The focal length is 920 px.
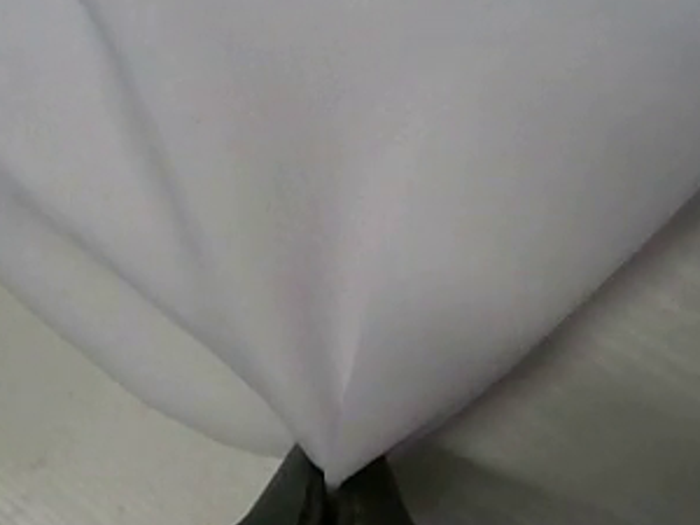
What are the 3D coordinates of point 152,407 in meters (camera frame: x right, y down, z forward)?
(-0.036, 0.026, 0.166)

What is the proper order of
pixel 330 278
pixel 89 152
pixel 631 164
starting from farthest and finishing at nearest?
pixel 89 152, pixel 330 278, pixel 631 164

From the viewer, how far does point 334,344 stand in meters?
0.132

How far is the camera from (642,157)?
11.1 centimetres

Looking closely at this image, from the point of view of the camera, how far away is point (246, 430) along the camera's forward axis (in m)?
0.153

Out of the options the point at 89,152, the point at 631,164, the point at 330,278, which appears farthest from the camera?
the point at 89,152

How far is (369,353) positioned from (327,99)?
0.036m

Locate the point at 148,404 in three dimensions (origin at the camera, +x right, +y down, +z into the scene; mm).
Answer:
(-37, 26, 167)

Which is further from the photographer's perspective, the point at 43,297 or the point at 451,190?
the point at 43,297

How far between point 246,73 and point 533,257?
0.162 ft

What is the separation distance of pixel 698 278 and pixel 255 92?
6.6cm

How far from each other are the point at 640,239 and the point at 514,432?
0.114 feet

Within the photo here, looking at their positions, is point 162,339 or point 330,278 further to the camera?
point 162,339

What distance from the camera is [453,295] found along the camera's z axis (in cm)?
12.3

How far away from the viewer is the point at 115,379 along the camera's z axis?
168mm

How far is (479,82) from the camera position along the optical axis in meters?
0.118

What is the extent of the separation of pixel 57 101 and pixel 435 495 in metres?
0.090

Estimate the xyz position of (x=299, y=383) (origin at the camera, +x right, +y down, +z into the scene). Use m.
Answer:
(-0.007, 0.018, 0.133)

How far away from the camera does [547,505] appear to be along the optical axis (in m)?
0.131

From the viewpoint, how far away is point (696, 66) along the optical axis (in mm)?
106

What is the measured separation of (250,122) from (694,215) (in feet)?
0.206

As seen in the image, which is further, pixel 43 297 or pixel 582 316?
pixel 43 297

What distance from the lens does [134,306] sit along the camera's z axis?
0.157 metres
